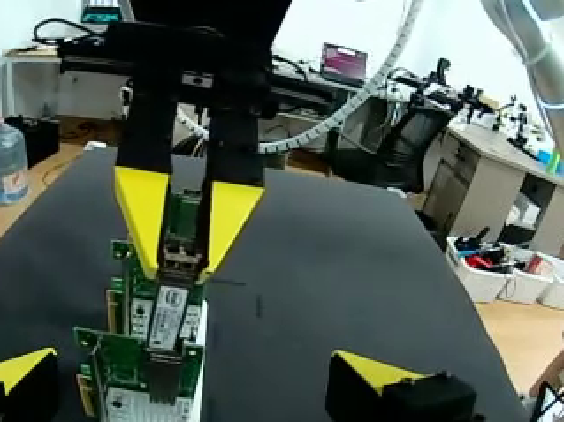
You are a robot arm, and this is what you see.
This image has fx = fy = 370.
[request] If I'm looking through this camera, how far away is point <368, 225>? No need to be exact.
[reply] Somewhere near 0.65 meters.
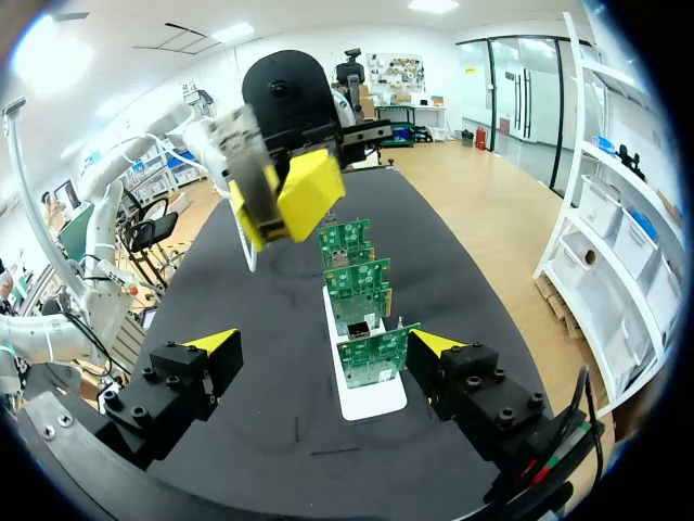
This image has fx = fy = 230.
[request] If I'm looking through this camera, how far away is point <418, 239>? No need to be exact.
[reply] Somewhere near 0.46 meters.
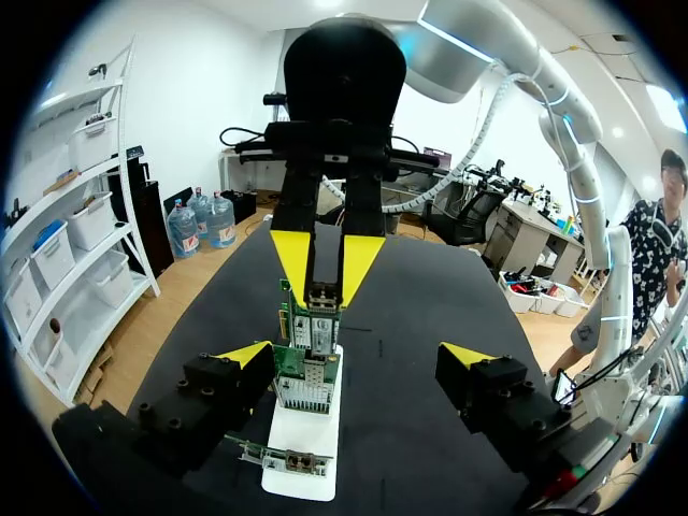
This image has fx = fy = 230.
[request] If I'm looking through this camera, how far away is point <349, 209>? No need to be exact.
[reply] Somewhere near 0.14 meters.
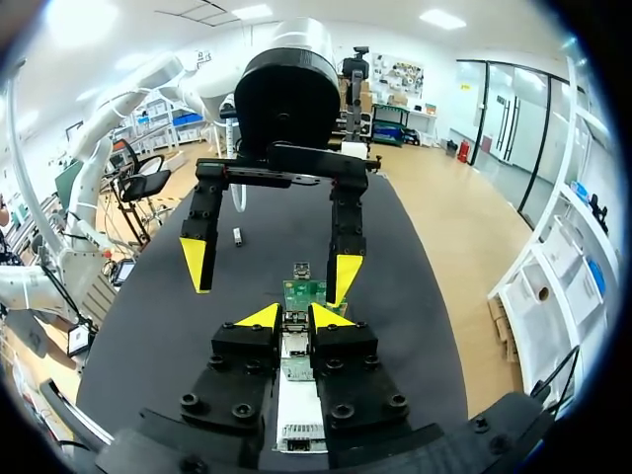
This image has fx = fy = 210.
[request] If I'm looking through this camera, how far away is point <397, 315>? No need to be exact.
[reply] Somewhere near 0.30 meters.
